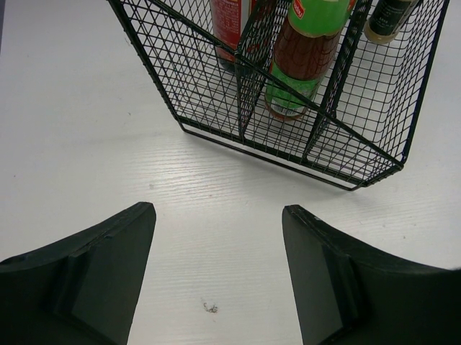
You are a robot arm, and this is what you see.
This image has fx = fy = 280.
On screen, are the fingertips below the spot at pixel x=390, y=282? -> no
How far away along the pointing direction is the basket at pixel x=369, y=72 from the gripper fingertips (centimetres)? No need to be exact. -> 26
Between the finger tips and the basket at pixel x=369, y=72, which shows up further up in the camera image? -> the basket at pixel x=369, y=72
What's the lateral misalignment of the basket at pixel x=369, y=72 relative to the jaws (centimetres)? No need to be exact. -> right: 19
